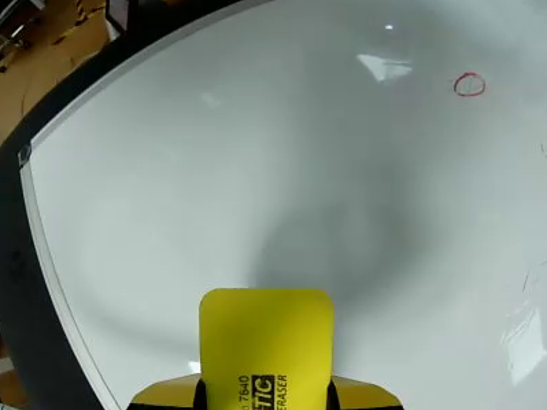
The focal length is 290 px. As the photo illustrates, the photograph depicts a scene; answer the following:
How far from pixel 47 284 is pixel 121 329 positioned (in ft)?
0.29

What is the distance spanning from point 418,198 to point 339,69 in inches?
4.22

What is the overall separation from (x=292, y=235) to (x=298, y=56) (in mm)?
133

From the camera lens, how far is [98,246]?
18.5 centimetres

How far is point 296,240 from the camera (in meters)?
0.17

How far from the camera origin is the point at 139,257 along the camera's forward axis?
180 mm

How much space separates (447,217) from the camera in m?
0.17

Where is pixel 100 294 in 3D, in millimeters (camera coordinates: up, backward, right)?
(-61, -178, -128)

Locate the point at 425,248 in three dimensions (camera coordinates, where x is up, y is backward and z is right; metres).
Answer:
(-0.025, -0.167, 0.098)

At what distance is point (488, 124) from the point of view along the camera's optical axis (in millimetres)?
179

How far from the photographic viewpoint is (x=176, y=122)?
0.20m

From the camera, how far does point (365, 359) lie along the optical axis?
157mm

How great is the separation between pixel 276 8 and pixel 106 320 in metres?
0.28

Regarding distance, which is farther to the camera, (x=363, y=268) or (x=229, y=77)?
(x=229, y=77)

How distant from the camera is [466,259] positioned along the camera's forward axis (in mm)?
163

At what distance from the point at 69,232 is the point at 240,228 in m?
0.14

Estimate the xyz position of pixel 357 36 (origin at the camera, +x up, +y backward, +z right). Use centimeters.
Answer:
(13.9, -19.9, 6.6)

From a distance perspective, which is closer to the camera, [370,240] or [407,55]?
[370,240]

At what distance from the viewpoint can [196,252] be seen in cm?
17.8

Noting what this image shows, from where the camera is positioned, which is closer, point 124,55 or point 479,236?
point 479,236

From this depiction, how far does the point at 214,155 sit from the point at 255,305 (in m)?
0.12
